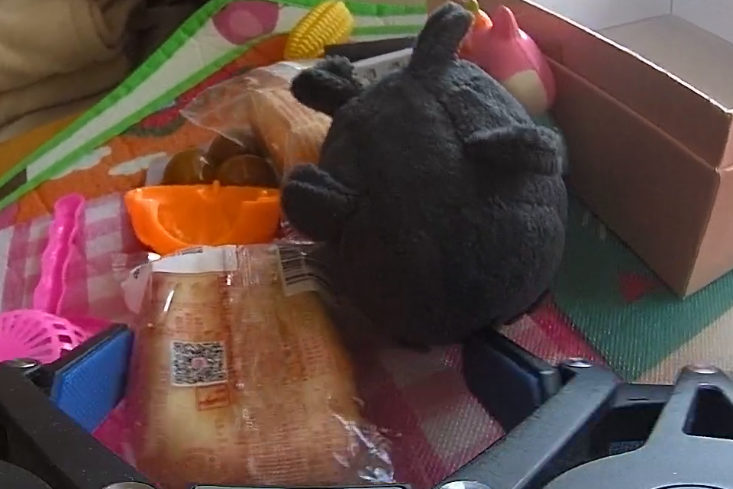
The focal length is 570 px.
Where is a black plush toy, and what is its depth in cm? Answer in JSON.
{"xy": [437, 208], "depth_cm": 13.2}
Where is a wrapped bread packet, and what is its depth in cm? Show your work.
Position in the image: (242, 361)
Edge pixels: (130, 373), (352, 362)
Size in the image = sqrt((352 - 130)**2 + (373 - 362)**2) = 222 px
Actual size ~ 5.6 cm
Distance from the camera = focal length * actual size / size in the image = 570 * 5.6 / 222 = 14.4 cm
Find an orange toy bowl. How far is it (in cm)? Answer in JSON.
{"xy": [204, 215], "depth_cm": 21.3}
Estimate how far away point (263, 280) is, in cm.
15.9
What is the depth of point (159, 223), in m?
0.200
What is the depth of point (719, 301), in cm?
14.9
